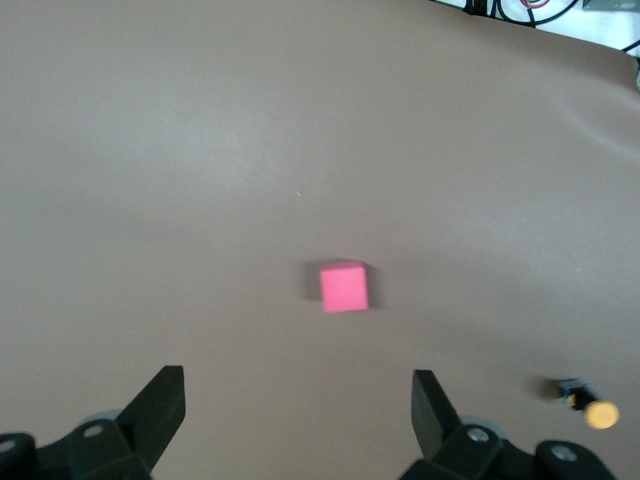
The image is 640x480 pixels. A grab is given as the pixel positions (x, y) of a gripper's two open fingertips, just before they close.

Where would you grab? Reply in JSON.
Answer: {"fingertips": [[316, 287], [372, 282]]}

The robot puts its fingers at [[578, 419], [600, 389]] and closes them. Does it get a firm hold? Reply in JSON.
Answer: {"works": true}

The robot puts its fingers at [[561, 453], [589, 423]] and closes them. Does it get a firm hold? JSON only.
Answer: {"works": false, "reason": "finger_hits_object"}

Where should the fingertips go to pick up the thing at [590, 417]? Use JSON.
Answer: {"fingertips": [[574, 419], [603, 389]]}

